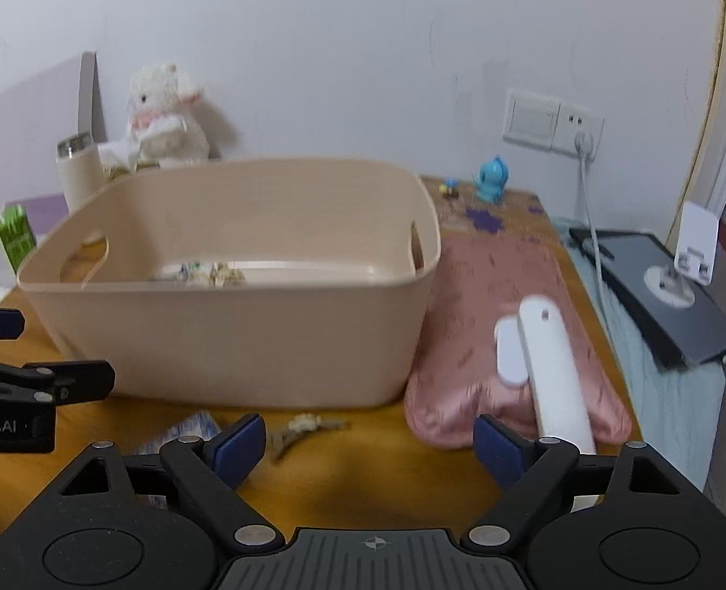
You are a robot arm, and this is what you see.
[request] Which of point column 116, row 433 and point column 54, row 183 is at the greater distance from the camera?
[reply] The more distant is point column 54, row 183.
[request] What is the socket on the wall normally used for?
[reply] It is used to supply electricity to plugged-in devices.
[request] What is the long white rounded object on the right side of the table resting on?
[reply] The pink cushion
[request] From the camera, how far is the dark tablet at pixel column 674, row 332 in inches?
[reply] The depth is 16.2 inches.
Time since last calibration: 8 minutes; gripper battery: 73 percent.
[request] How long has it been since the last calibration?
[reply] It has been 8 minutes since the last calibration.
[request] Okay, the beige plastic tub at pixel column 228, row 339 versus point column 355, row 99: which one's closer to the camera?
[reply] The beige plastic tub at pixel column 228, row 339 is in front.
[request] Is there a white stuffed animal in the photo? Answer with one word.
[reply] Yes
